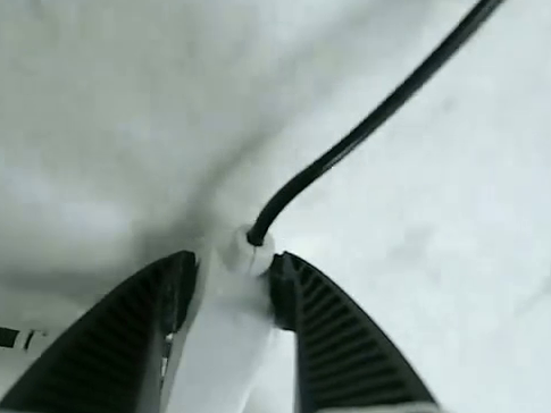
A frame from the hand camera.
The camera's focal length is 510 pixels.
The white two-prong plug at pixel (219, 350) lies at a distance from the point at (372, 210) of about 5.3 centimeters.
As far as I can tell, the white two-prong plug at pixel (219, 350) is 12.7 centimeters from the camera.
Measured from the camera, the point at (549, 259) is 14.6 centimeters away.
